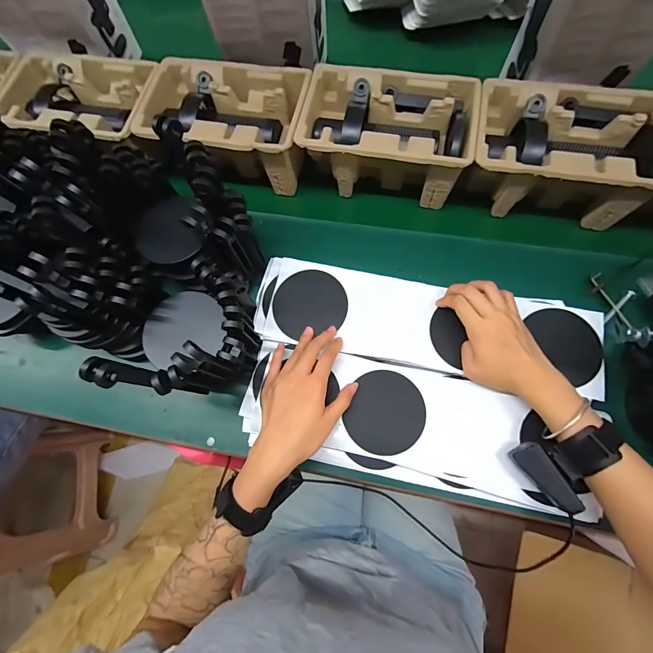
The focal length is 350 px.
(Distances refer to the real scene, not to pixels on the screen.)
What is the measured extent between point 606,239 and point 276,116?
51.0 centimetres

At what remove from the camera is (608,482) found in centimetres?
32.2

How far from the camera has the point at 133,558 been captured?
0.718 meters

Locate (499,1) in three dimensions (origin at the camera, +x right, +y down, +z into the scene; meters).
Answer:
(0.298, -0.560, 0.596)

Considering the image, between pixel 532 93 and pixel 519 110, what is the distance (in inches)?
0.83

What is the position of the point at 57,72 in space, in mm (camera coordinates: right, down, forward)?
(-407, -385, 524)

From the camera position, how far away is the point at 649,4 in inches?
15.75

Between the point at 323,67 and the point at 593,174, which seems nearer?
the point at 593,174

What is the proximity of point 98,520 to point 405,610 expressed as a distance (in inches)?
43.11

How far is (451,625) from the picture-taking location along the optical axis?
40.6 cm

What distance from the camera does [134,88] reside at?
0.509 metres

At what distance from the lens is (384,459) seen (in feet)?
1.362

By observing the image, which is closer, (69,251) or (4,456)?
(69,251)

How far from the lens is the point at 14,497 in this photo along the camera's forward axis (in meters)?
1.032

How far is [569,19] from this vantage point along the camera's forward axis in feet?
1.350

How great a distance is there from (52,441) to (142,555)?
1.531ft

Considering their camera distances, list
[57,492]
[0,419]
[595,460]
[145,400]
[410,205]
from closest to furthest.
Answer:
[595,460] < [145,400] < [410,205] < [0,419] < [57,492]

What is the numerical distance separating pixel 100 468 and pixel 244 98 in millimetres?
1118

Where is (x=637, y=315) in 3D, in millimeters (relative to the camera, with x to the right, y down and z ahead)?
(380, -14, 424)

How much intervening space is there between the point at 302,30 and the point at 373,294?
1.332ft

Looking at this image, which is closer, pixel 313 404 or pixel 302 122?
pixel 313 404

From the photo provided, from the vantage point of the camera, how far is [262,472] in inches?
13.15

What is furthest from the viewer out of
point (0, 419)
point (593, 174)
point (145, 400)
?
point (0, 419)
